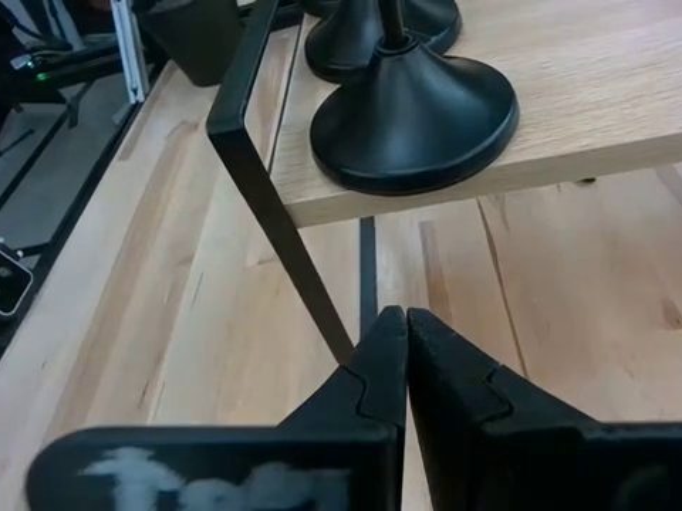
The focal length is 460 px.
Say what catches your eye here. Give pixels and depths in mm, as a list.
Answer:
- thin black frame leg (280, 215): 147 mm

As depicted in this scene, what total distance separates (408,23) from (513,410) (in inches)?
6.54

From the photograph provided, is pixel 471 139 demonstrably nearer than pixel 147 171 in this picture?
Yes

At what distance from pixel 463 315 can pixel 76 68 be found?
688 mm

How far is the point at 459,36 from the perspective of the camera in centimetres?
18.9

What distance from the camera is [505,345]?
250 millimetres

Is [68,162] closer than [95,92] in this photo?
Yes

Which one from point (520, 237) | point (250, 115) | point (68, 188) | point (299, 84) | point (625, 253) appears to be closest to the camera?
point (250, 115)

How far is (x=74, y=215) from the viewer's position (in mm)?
458

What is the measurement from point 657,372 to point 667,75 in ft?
0.488

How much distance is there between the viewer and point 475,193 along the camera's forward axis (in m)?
0.138

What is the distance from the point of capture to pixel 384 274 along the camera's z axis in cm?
30.5

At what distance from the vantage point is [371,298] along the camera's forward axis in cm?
29.5

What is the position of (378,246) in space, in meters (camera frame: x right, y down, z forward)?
(0.027, -0.006, 0.323)

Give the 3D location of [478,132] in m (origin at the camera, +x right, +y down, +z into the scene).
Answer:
(0.039, -0.035, 0.130)

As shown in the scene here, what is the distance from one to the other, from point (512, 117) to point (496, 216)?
0.184 metres

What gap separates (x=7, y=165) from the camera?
8.120ft

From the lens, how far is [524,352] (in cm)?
24.4
